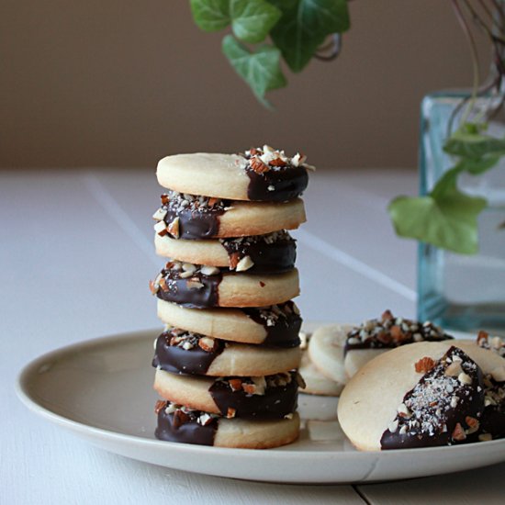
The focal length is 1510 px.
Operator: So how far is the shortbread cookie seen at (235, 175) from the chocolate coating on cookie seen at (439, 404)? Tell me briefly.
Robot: I'd say 11.9 centimetres.
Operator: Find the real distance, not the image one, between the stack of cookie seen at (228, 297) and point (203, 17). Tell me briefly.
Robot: Roughly 20.3 centimetres in a straight line.
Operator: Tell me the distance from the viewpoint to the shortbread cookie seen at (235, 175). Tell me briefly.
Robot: Roughly 59.5 centimetres from the viewpoint.
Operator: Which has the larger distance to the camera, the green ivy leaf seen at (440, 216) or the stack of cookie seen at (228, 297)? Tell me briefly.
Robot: Farther: the green ivy leaf
